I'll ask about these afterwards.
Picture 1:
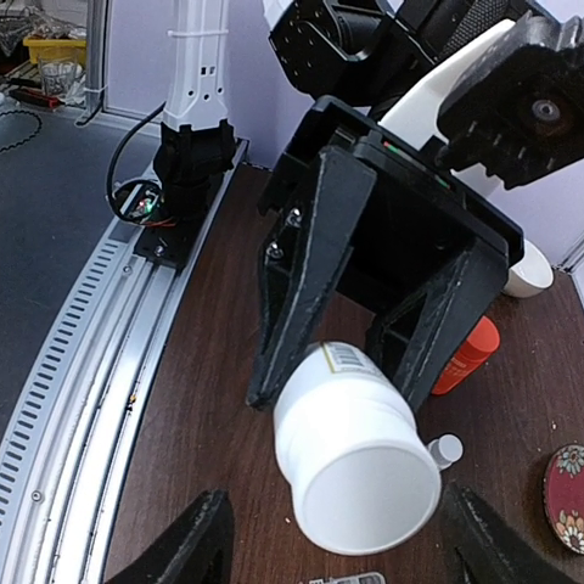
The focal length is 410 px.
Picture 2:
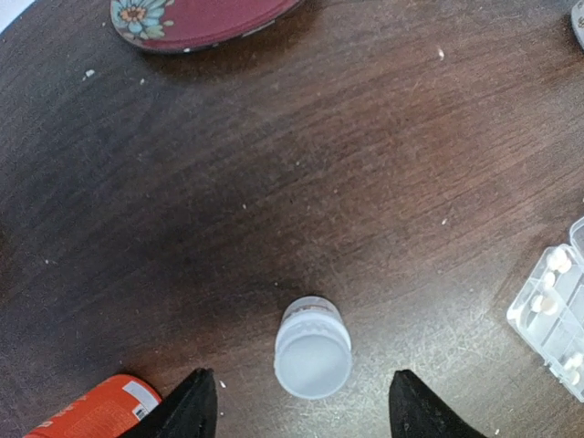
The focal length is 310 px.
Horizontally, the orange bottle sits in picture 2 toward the left.
